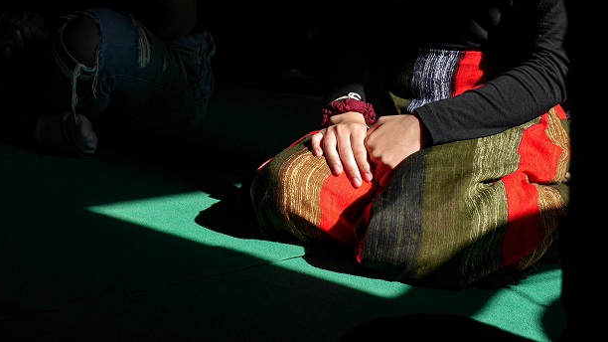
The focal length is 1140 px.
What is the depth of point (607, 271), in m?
1.091
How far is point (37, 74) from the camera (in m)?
2.587
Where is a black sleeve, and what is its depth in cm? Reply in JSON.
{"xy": [512, 83], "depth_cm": 188.1}
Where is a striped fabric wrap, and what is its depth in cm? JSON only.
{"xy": [433, 193], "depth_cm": 182.1}
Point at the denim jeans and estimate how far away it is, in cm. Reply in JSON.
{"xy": [140, 74], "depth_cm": 251.0}
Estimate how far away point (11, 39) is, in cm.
259.1
